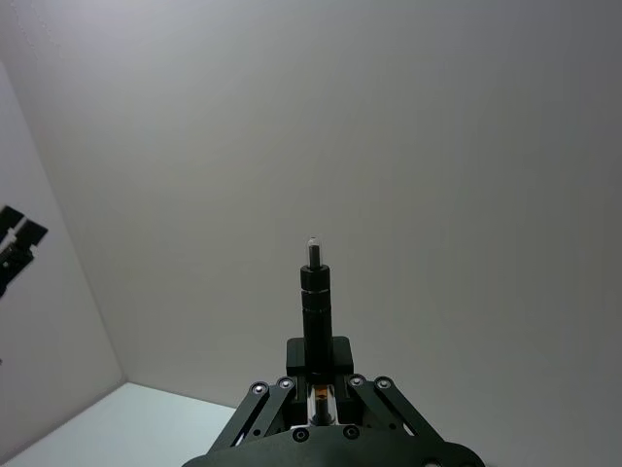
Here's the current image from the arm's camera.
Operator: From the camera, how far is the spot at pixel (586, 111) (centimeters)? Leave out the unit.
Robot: 30.2
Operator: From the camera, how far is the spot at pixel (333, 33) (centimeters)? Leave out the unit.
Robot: 38.5
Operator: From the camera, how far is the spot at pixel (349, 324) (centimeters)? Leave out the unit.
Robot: 52.2
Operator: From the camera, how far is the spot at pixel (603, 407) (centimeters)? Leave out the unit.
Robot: 38.0
